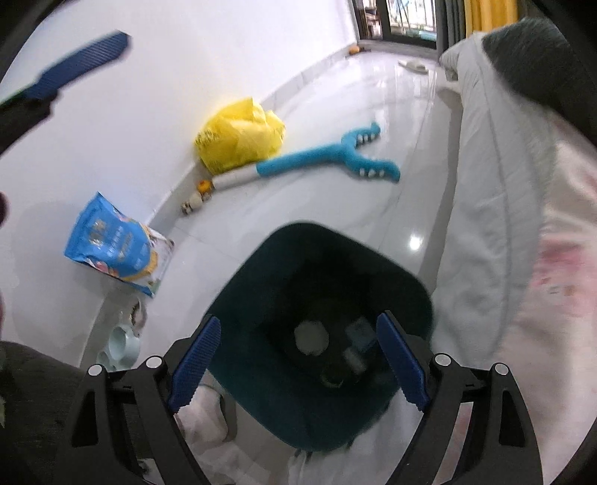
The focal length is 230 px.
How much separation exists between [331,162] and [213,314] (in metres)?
0.623

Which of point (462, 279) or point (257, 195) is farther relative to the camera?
point (257, 195)

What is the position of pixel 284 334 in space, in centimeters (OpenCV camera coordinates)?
(-2.8, 17.5, 45.9)

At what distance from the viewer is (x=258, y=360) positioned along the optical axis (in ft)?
1.107

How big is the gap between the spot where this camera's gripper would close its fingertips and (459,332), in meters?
0.123

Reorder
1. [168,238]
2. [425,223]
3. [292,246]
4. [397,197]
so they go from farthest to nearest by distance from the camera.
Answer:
1. [168,238]
2. [397,197]
3. [425,223]
4. [292,246]

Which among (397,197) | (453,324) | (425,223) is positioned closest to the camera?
(453,324)

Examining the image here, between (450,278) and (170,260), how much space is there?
78.1cm

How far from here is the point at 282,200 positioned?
2.243 ft

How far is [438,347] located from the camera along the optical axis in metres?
0.156

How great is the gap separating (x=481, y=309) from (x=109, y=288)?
0.943 meters

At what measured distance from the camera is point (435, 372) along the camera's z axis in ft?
0.210

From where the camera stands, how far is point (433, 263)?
481 mm

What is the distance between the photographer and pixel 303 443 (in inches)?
6.71

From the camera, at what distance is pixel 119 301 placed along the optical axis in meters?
0.651

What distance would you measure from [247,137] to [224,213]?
10.55 inches

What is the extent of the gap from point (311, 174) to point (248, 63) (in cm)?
62.8

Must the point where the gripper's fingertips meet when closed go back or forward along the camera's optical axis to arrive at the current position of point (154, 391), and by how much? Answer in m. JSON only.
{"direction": "back", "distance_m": 0.077}

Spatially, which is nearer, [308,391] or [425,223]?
[308,391]

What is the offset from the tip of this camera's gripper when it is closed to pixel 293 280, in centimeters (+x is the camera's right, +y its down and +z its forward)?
(-0.9, 1.3, 25.5)

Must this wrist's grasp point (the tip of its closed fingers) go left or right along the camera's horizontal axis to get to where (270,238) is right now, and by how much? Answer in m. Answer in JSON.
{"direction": "left", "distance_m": 0.036}

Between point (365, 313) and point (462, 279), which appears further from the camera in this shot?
point (365, 313)

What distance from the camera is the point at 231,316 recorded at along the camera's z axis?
0.960ft

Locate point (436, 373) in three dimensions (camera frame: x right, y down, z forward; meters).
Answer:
(0.050, 0.044, 0.064)

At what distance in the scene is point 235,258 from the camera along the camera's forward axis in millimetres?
631

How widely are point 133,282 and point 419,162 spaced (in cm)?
100.7

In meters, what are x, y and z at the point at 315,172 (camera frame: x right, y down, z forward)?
(0.056, -0.255, 0.707)
